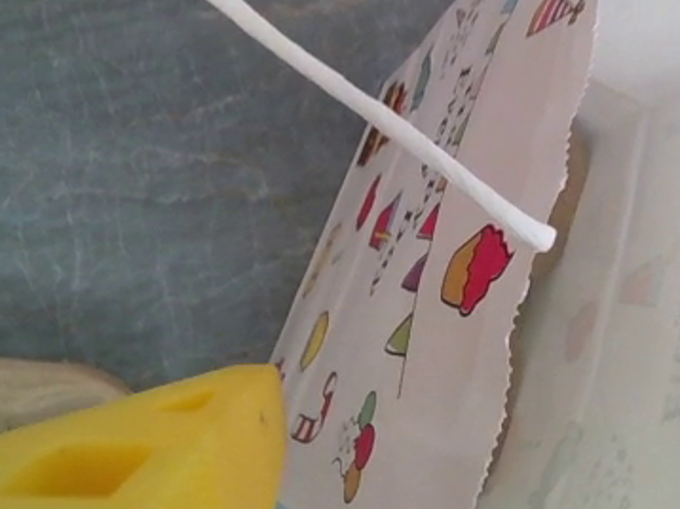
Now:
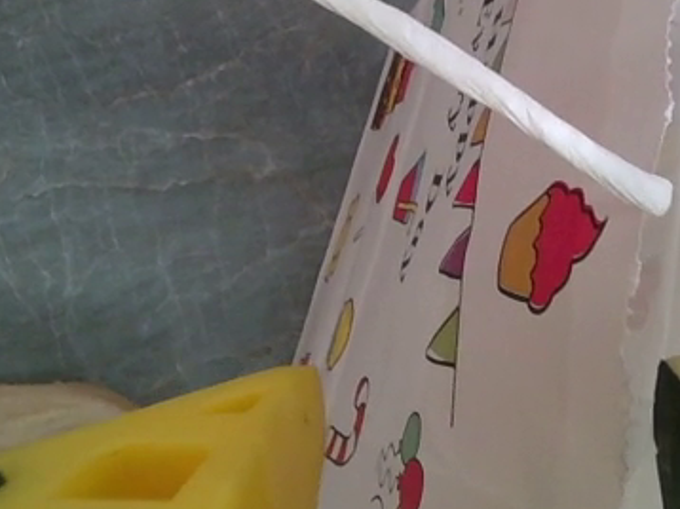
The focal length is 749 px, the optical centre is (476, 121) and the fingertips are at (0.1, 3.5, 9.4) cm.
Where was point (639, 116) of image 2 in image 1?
[546, 182]
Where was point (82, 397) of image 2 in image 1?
[85, 376]
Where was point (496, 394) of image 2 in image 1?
[431, 378]
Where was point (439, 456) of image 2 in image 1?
[387, 420]
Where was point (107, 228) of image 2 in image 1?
[115, 233]
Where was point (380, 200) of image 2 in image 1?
[360, 229]
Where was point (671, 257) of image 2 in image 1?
[606, 300]
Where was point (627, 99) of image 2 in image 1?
[541, 169]
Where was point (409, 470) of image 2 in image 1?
[364, 433]
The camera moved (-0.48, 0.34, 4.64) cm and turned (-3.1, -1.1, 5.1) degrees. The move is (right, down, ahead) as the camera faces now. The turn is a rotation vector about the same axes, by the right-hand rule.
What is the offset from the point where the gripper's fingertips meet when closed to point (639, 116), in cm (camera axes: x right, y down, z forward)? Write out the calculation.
Same point in image 1: (546, 182)
Lens distortion: small
With the camera's turn undone = (546, 182) rotated by (3.1, 1.1, -5.1) degrees = (564, 134)
Disparity in x = 564 − 639 = -75 px
Pixels from centre = 564 − 476 = 88 px
Depth = (focal length × move right − pixels from centre × move ahead) / disparity = (749 × (-0.48) − 88 × 4.64) / (-75) = (-359.52 − 408.32) / (-75) = -767.84 / (-75) = 10.2 cm
Right of the camera = (x − centre x) × depth / focal length = (639 − 476) × 10.2 / 749 = 2.2 cm
Down from the camera = (y − centre y) × depth / focal length = (116 − 121) × 10.2 / 749 = -0.1 cm
From the fingertips = (right, down, depth) − fingertips = (2.2, -0.1, 10.2) − (0.1, 3.5, 9.4) = (2.1, -3.6, 0.8) cm
Between the fingers? no
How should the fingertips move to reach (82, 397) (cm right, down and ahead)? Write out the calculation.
Same point in image 1: (85, 376)
Lens distortion: small
With the camera's turn undone = (85, 376) rotated by (3.1, 1.1, -5.1) degrees = (132, 361)
Disparity in x = 132 − 82 = 50 px
Pixels from centre = 132 − 476 = -344 px
Depth = (focal length × move right − pixels from centre × move ahead) / disparity = (749 × (-0.48) − (-344) × 4.64) / 50 = (-359.52 − (-1596.16)) / 50 = 1236.64 / 50 = 24.7 cm
Right of the camera ≈ -13.1 cm
Down from the camera ≈ 9.3 cm
From the fingertips = (right, down, depth) − fingertips = (-13.1, 9.3, 24.7) − (0.1, 3.5, 9.4) = (-13.2, 5.8, 15.3) cm
Between the fingers? no
